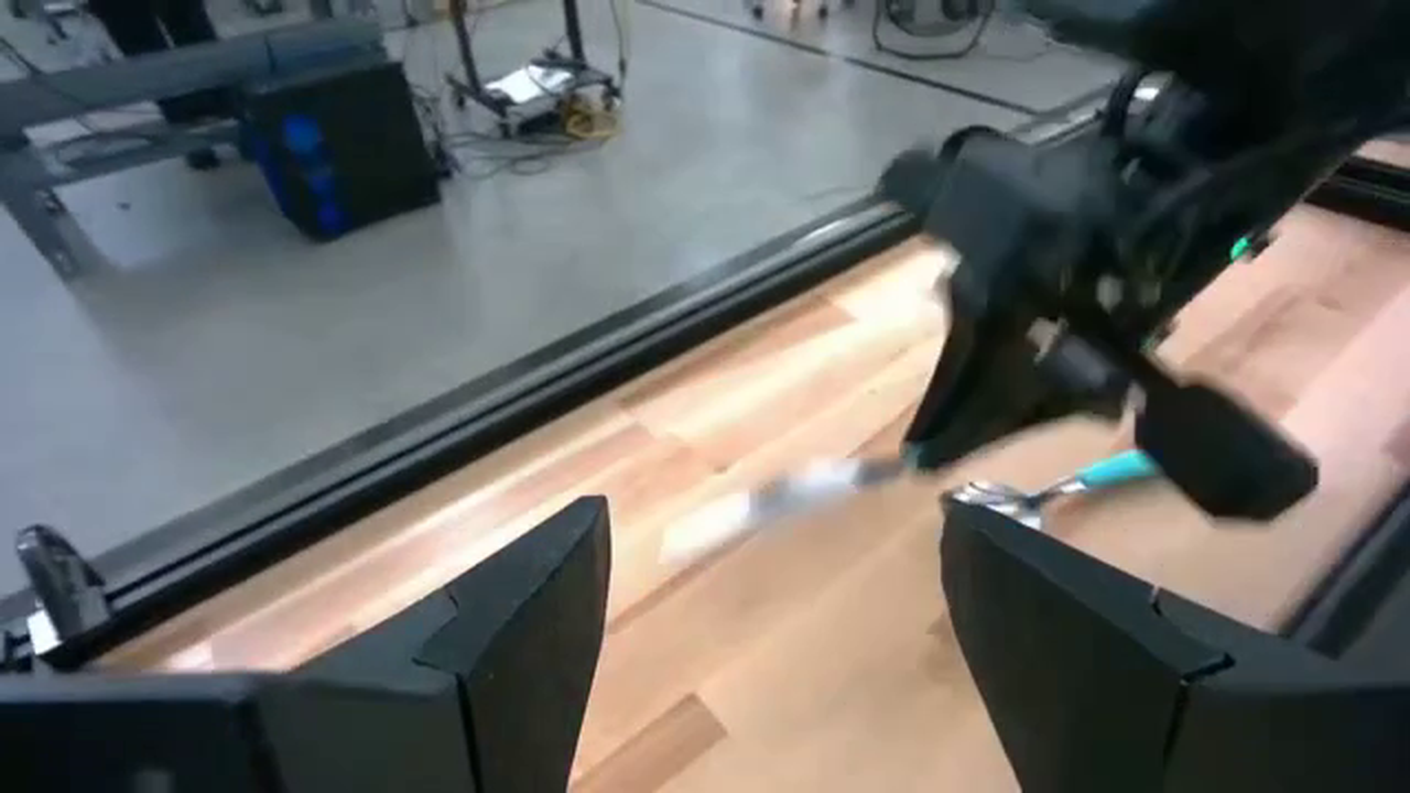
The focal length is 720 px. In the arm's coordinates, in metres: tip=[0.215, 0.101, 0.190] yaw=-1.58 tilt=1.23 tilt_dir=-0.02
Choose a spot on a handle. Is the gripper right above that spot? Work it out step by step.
Handle: at (1104, 476)
Spot straight below the gripper: below the image
Gap right in the image ≈ 0.196 m
Gap up in the image ≈ 0.188 m
Image right, in the arm's axes = (cos(yaw), sin(yaw)) = (cos(-1.58), sin(-1.58)) = (-0.009, -1.000)
Image up, in the arm's axes = (-sin(yaw), cos(yaw)) = (1.000, -0.009)
Move = gap right × image right + gap up × image up = 0.196 × (-0.009, -1.000) + 0.188 × (1.000, -0.009) = (0.186, -0.198) m
Target = tip + move = (0.215, 0.101) + (0.186, -0.198) = (0.401, -0.097) m
Distance to move = √(0.186² + (-0.198)²) = 0.272 m
Lined up (within 0.02 m)? 0.272 ≥ 0.02, so no
